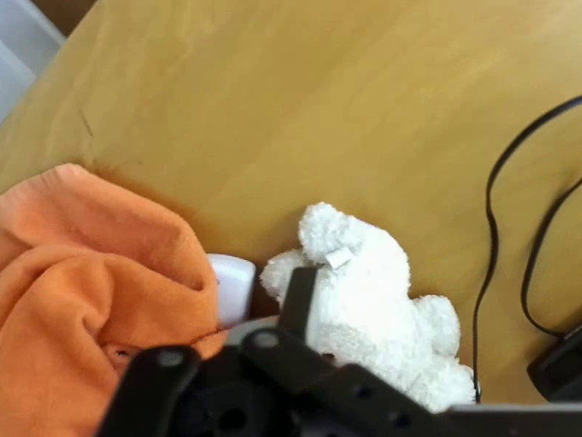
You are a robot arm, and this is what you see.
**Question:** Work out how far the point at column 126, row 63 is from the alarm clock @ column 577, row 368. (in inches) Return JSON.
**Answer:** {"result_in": 15.3}

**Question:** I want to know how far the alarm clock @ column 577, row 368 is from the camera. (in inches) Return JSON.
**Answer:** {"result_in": 14.4}

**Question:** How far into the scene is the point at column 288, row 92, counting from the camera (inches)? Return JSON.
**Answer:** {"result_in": 14.8}

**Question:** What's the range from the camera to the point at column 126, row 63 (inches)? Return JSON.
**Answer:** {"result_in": 15.6}

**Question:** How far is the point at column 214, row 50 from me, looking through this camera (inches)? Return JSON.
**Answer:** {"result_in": 14.9}

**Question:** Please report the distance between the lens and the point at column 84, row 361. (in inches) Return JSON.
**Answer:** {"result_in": 14.8}

